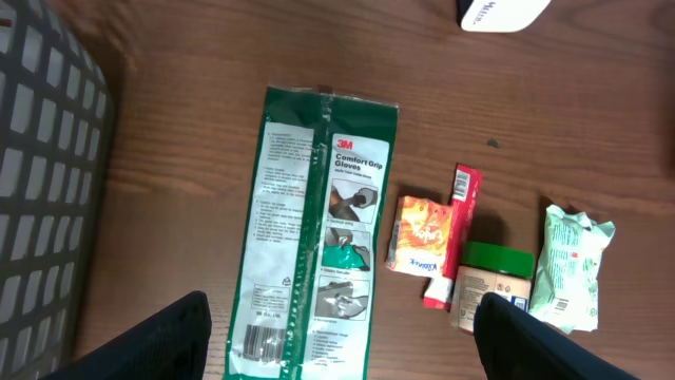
Input: The gripper should back off from the orange box at (x=418, y=247); which way should it move sideways? Answer in JSON.
Output: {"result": "left"}
Input: Is it true that advancing the gripper 10 centimeters would make its fingertips undershoot the jar? Answer in JSON.
Output: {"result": true}
Input: The camera is staying still. Which way should the jar move so it's centred from side to side in the photo? Answer in JSON.
Output: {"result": "left"}
Input: Would the gripper's fingertips be past the orange box at (x=418, y=247) after a 9.4 centimeters push forward? Answer in JSON.
Output: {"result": false}
